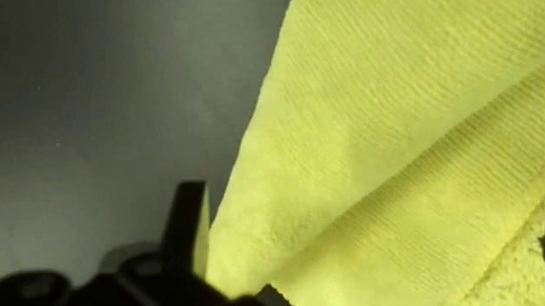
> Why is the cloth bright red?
The cloth isn't red; it's yellow.
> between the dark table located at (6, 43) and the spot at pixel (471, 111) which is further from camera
the dark table located at (6, 43)
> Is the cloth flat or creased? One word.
Creased
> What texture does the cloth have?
It has a soft, fuzzy texture with fine ribbed lines.
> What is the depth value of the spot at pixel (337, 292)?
about 22.2 cm
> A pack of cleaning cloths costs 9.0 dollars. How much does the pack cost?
9.0 dollars
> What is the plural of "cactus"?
Cacti or cactuses
